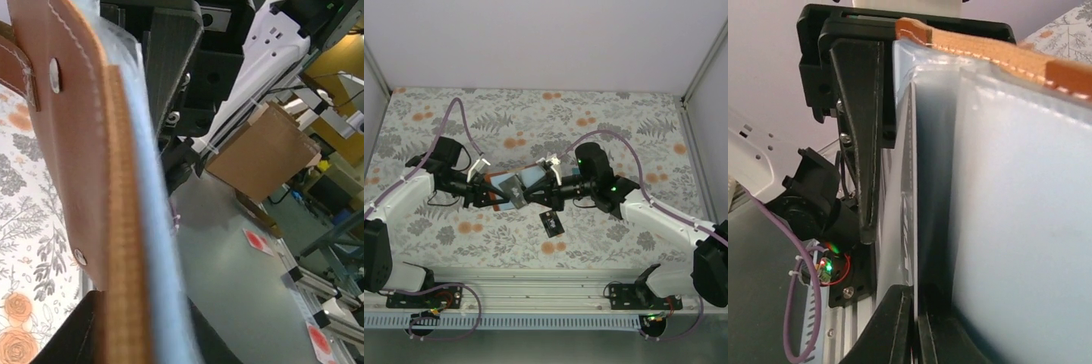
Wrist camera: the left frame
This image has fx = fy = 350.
Q1. how far away is the surface at column 302, row 232 from the camera in this shot
A: 824 centimeters
B: 408 centimeters
C: 100 centimeters
D: 202 centimeters
A1. B

Q2. Is the surface at column 330, row 26 further back in the scene than the surface at column 208, row 187?
A: Yes
B: No
A2. B

Q3. What's the distance from my viewpoint to the surface at column 34, row 261?
A: 73 centimeters
B: 36 centimeters
C: 18 centimeters
A3. B

Q4. Distance of the surface at column 341, row 126 relative to the surface at column 34, row 261?
A: 113 centimeters
B: 240 centimeters
C: 165 centimeters
D: 78 centimeters
A4. D

Q5. Straight-line distance, the surface at column 302, row 232 to the surface at column 330, row 26?
A: 389 centimeters
B: 550 centimeters
A5. A

Q6. For this image, determine the depth of the surface at column 188, row 221.
A: 44 centimeters
B: 19 centimeters
C: 67 centimeters
D: 29 centimeters
A6. C

